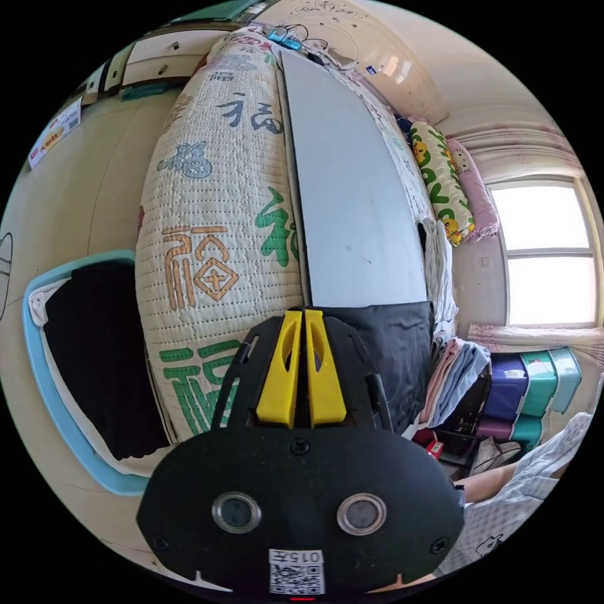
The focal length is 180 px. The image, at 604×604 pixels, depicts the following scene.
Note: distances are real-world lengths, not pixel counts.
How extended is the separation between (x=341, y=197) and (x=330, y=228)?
0.242 feet

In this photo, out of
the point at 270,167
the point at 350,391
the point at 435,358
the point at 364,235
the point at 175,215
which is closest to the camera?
the point at 350,391

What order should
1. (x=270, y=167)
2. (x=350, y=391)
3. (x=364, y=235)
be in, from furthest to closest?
(x=364, y=235) → (x=270, y=167) → (x=350, y=391)

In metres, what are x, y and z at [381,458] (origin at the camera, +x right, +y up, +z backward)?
(0.024, -0.047, -0.040)

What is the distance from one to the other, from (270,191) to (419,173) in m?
1.228

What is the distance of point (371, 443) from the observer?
1.76 inches

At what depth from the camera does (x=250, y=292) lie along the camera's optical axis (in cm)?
17.5

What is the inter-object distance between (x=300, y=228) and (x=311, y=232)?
0.046 feet

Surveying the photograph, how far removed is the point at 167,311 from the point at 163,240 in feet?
0.228

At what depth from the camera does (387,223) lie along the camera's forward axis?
337 mm

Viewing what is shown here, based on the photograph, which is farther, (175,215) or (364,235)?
(364,235)

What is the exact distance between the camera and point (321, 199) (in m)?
0.217

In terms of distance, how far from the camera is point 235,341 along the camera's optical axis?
162 mm

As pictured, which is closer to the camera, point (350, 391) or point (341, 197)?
point (350, 391)

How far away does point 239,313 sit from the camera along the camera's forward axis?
16.7cm

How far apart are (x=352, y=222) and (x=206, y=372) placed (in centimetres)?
28.3

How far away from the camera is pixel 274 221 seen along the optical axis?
18.9 cm

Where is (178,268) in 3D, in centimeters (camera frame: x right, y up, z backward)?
(-11.7, 3.7, -13.8)

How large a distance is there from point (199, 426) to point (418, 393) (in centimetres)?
55.9

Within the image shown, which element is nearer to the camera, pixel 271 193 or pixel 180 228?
pixel 180 228

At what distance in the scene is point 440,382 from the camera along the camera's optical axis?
0.494m

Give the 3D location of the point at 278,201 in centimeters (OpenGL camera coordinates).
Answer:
(-3.2, 13.2, -19.5)

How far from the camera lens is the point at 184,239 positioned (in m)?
0.140
